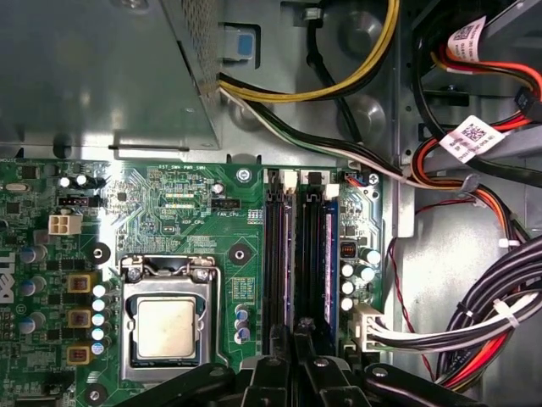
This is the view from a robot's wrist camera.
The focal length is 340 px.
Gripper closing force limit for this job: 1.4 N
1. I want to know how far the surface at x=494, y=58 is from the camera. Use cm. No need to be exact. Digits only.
15
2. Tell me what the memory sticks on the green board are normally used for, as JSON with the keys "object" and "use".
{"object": "memory sticks", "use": "holding data temporarily while a computer runs"}
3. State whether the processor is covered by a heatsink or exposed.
The processor is exposed, with no heatsink on top of it.
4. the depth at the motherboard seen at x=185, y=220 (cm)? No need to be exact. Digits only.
18
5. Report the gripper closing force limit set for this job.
1.4 N
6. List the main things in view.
In view are a green circuit board, a processor in its socket, memory slots with memory sticks, bundles of coloured cables, white labels, a metal case and a black gripper.
